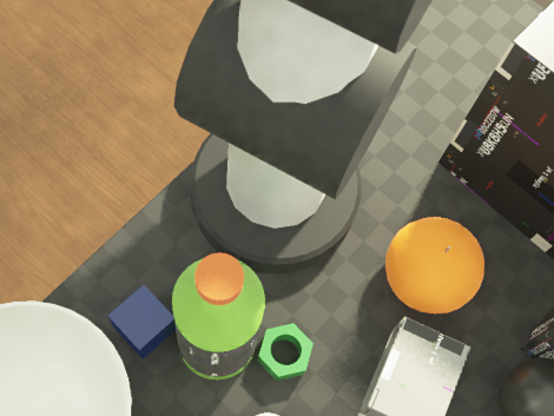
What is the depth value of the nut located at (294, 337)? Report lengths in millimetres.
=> approximately 679 mm
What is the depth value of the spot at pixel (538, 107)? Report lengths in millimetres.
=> approximately 609 mm
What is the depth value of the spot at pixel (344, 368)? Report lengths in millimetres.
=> approximately 691 mm
